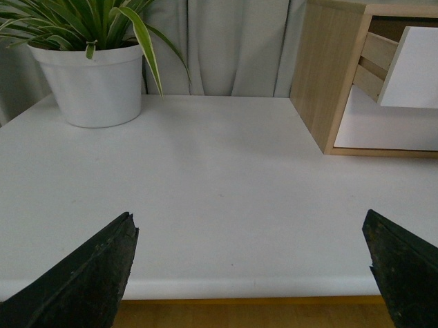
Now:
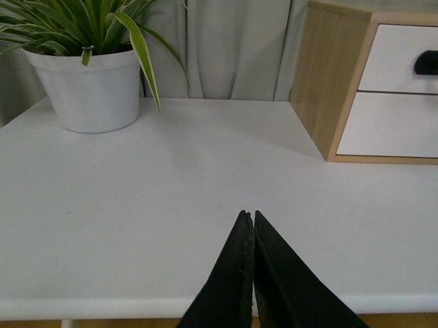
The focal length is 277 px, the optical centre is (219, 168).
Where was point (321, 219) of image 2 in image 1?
[319, 207]
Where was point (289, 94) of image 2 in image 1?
[289, 90]
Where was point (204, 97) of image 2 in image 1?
[205, 93]
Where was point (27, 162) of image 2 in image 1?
[32, 155]
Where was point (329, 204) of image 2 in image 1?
[327, 194]
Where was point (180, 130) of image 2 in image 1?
[182, 125]
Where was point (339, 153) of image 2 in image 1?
[336, 146]
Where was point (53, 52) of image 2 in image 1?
[58, 47]
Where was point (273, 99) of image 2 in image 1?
[273, 96]
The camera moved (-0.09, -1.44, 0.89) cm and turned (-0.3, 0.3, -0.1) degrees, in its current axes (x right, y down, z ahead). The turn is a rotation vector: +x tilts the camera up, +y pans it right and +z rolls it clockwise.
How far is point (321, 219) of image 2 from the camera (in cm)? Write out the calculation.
Match in image 1: (319, 207)
Lens distortion: small
Without the rotation = (319, 207) rotated by (0.3, -0.3, 0.1) degrees = (317, 206)
Shift in y = 206 - 219 = -13 px
Pixels from centre = 206 - 168 = 38 px
Depth = (focal length * move down - pixels from centre * move ahead) / shift = (277 * (-1.44) - 38 * 0.89) / (-13) = (-398.88 - 33.82) / (-13) = -432.7 / (-13) = 33.3 cm
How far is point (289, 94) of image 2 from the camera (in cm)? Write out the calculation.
Match in image 1: (289, 90)
Lens distortion: small
Without the rotation = (289, 90) rotated by (0.3, -0.3, 0.1) degrees = (288, 89)
Shift in y = 89 - 94 = -5 px, too small to triangulate
Estimated depth ~ 64.1 cm
